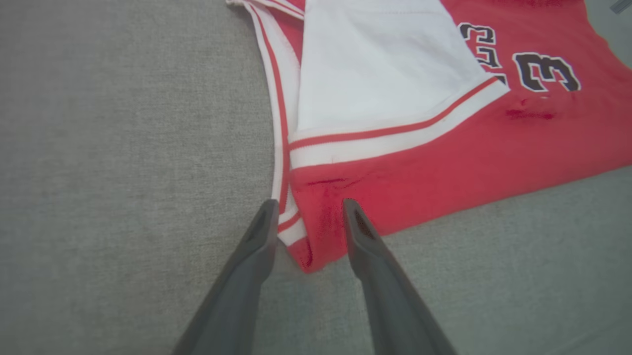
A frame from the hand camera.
Question: How far away from the viewer does the garment at (x=444, y=148) sit? Use cm.
Answer: From the viewpoint of this photo, the garment at (x=444, y=148) is 14.5 centimeters away.

Question: From this vantage point, how far off is the surface at (x=533, y=230)? Use cm.
Answer: Measured from the camera, the surface at (x=533, y=230) is 15.8 centimeters away.

Question: How far away from the viewer does the surface at (x=518, y=260) sit? Use cm.
Answer: The distance from the camera to the surface at (x=518, y=260) is 14.9 centimeters.

Question: Who is nearer to the camera, the surface at (x=436, y=200) or the surface at (x=209, y=159)?
Answer: Comparing how far the surface at (x=436, y=200) and the surface at (x=209, y=159) are from the camera, the nearer is the surface at (x=209, y=159).

Question: Along the viewing direction, how far away is the surface at (x=569, y=198)? Use cm.
Answer: The estimated depth of the surface at (x=569, y=198) from the camera is 17.6 centimeters.

Question: Q: distance between the garment at (x=444, y=148) and the surface at (x=209, y=159)? Use cm.
Answer: A string stretched from the garment at (x=444, y=148) to the surface at (x=209, y=159) would measure 13.3 centimeters.

